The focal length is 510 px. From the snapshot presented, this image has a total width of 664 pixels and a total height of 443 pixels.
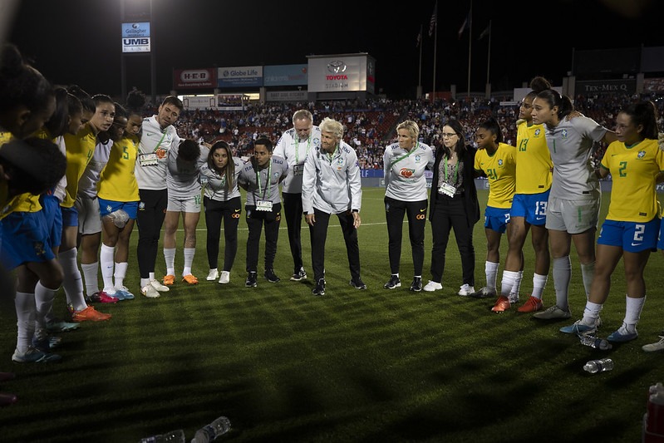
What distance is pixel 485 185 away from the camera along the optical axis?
26.3 metres

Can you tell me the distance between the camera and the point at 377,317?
5.25 m

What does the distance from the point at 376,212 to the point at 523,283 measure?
959 cm

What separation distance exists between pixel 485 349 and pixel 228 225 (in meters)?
4.03

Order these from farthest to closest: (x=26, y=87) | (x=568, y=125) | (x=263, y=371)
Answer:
(x=568, y=125) → (x=263, y=371) → (x=26, y=87)

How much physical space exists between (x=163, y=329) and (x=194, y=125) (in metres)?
45.8

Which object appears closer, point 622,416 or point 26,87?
point 26,87

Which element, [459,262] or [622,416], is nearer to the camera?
[622,416]

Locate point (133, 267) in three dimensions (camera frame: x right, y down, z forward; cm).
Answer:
(-307, 71, 791)

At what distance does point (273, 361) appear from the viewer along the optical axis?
157 inches

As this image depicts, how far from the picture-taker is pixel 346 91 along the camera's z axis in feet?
168

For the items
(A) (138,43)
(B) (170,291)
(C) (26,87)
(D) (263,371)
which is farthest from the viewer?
(A) (138,43)

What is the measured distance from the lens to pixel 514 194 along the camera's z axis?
5.63m

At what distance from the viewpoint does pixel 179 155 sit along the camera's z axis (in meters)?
6.62

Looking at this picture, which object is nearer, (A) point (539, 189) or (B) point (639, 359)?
(B) point (639, 359)

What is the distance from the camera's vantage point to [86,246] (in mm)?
5520

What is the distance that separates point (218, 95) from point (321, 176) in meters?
52.9

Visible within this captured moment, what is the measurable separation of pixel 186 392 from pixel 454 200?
13.8 ft

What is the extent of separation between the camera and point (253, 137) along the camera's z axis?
143 feet

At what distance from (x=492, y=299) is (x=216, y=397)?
390cm

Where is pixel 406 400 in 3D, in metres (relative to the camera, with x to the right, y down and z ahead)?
(0.48, 1.14, 3.28)

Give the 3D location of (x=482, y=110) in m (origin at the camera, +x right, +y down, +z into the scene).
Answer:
(12.56, -9.23, 42.81)

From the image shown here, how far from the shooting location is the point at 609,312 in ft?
18.0
